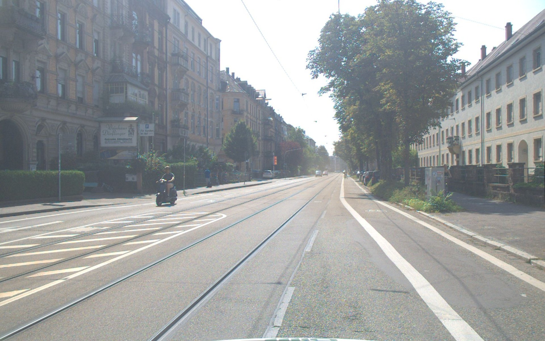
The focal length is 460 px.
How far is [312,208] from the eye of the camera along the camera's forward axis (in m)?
18.1

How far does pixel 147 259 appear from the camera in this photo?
26.5 ft

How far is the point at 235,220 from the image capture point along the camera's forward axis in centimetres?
1438

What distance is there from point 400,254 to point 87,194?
77.7 feet

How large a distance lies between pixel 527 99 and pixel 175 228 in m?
30.2

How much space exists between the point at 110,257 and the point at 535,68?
1295 inches

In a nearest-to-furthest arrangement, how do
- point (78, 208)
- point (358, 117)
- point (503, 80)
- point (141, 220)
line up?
point (141, 220), point (78, 208), point (503, 80), point (358, 117)

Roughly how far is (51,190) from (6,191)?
2.66 metres

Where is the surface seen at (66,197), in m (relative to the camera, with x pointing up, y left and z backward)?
(-1.35, 10.06, -21.95)

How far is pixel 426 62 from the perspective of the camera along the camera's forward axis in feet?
72.1

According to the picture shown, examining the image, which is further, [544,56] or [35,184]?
[544,56]

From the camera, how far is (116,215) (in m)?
15.8

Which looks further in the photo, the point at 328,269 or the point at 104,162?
the point at 104,162

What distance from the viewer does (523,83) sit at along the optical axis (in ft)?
111

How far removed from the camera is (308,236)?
412 inches

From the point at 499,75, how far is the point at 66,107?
114ft

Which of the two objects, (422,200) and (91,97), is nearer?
(422,200)

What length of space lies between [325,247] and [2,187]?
1482 centimetres

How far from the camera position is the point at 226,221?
549 inches

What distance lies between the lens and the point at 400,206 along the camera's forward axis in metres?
19.2

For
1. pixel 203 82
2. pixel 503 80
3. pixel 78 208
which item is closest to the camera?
pixel 78 208

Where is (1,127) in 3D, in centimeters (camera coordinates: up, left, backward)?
(237, 1698, -2829)

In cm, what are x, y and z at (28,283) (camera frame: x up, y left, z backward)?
(-155, 350, -645)
